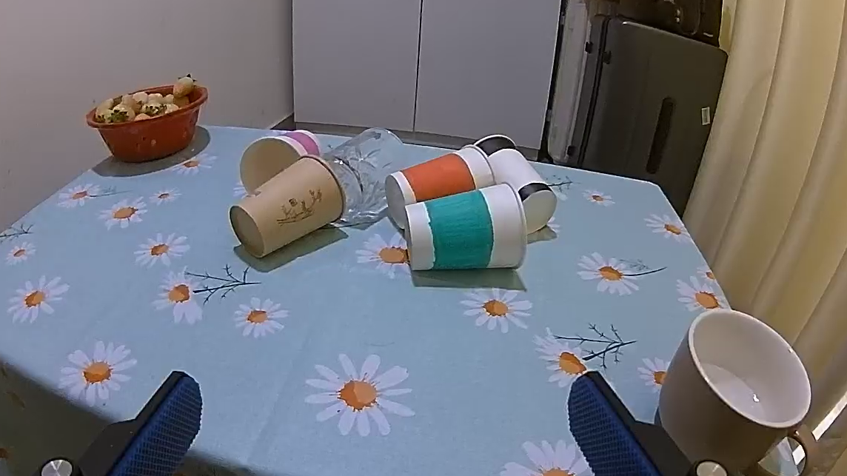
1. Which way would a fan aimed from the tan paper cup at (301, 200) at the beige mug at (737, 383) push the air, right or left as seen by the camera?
right
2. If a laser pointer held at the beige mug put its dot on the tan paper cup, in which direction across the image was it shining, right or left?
left
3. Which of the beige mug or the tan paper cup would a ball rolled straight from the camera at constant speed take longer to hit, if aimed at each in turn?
the tan paper cup
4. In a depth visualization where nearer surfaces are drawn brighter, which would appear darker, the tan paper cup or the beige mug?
the tan paper cup
